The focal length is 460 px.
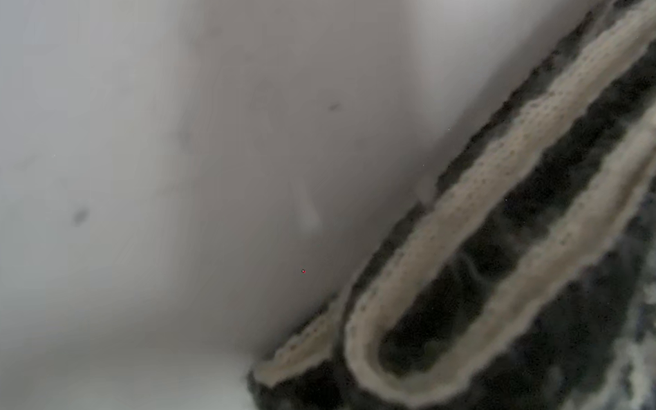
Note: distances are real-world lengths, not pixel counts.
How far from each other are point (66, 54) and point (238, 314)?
2.33 inches

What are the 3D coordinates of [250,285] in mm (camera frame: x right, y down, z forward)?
(-17, 16, 102)

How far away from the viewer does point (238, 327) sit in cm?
10.3

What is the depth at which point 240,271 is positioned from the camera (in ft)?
0.33

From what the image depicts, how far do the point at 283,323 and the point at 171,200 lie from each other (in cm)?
4.1

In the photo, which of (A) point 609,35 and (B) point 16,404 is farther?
(A) point 609,35

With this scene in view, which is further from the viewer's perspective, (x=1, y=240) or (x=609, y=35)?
(x=609, y=35)

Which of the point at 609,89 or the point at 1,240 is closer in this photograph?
the point at 1,240

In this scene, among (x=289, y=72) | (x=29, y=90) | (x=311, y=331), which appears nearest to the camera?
(x=29, y=90)

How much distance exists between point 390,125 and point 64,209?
71 mm

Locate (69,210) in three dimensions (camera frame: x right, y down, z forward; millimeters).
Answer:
(-43, 1, 76)

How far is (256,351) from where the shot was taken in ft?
0.35

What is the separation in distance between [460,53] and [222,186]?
0.07 meters

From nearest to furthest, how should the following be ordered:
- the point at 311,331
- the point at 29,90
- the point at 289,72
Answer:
the point at 29,90 < the point at 289,72 < the point at 311,331

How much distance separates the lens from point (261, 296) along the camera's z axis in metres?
0.10

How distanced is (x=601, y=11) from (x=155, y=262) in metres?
0.12

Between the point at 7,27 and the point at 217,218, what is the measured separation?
0.152 ft

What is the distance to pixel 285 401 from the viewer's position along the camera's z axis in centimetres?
9.8

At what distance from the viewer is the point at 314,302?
11.4 cm

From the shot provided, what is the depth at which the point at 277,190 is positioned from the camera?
9.8 cm

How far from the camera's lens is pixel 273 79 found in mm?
90

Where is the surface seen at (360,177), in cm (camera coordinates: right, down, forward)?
(0.7, -0.6, 11.1)

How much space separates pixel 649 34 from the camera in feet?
0.35
